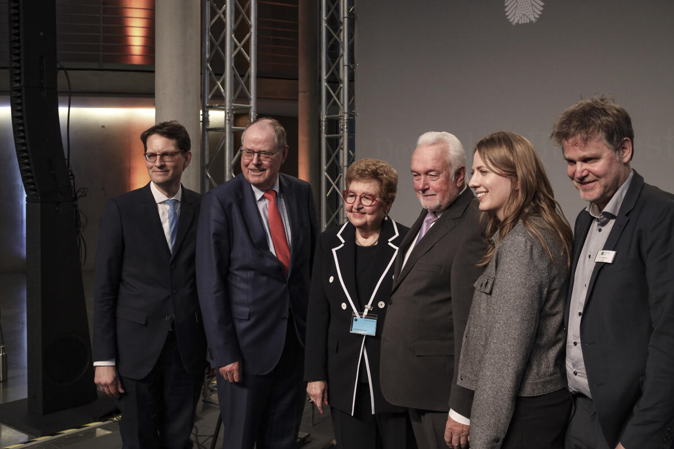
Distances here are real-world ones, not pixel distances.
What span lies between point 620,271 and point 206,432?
3.13 m

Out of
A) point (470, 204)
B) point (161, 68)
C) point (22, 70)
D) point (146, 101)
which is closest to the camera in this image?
point (470, 204)

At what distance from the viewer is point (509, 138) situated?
167cm

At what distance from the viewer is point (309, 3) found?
1080 centimetres

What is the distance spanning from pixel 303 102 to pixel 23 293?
5.61 m

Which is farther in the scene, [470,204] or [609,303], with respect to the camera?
[470,204]

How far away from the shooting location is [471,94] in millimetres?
4902

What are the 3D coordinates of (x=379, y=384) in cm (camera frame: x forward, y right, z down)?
(215, 15, 57)

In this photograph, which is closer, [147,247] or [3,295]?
[147,247]

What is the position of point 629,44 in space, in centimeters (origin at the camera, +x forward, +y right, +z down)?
(419, 204, -126)

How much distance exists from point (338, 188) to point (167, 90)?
2.43 m

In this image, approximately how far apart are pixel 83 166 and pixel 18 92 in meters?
8.27

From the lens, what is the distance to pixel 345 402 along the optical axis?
219 centimetres

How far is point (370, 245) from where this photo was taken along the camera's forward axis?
2.27 m

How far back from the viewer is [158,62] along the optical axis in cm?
485

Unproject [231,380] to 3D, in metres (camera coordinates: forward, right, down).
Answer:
(2.47, -0.43, 0.64)

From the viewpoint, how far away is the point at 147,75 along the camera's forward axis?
10.4 metres

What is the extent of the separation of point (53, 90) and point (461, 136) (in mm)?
3090

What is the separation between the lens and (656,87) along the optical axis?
4.09m

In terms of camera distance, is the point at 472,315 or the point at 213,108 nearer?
the point at 472,315

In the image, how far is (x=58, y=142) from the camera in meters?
4.17

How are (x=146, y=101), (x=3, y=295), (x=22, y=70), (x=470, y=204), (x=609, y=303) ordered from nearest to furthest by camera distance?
(x=609, y=303) → (x=470, y=204) → (x=22, y=70) → (x=3, y=295) → (x=146, y=101)

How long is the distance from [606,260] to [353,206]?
0.95 meters
